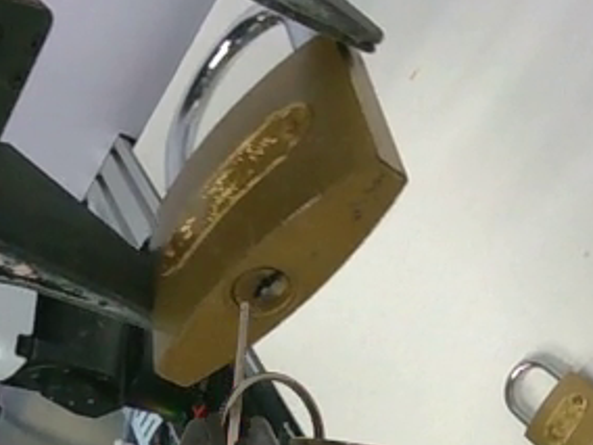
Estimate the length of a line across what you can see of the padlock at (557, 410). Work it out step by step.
Physical size ≈ 3.8 cm
Edge pixels: (532, 444), (584, 375)
Size in the image = √((584 - 532)² + (444 - 375)²) = 86 px
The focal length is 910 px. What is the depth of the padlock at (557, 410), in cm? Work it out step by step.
Depth = focal length · physical size / size in the image = 910 · 3.8 / 86 = 40.2 cm
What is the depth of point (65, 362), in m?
0.53
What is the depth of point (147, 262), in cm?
22.3
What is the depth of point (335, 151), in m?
0.17
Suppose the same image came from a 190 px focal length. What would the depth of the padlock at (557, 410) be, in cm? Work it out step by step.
Depth = focal length · physical size / size in the image = 190 · 3.8 / 86 = 8.4 cm
